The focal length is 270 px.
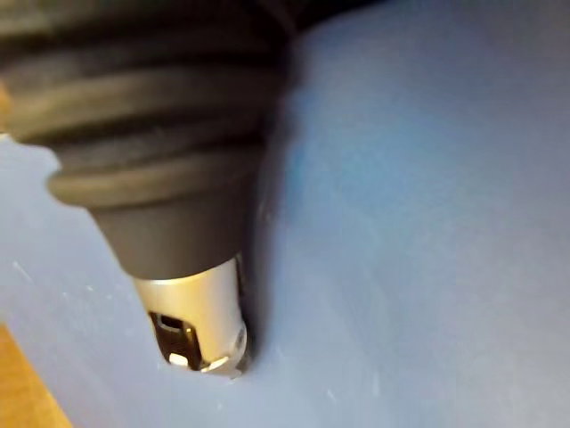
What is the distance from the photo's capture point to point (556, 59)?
109 mm
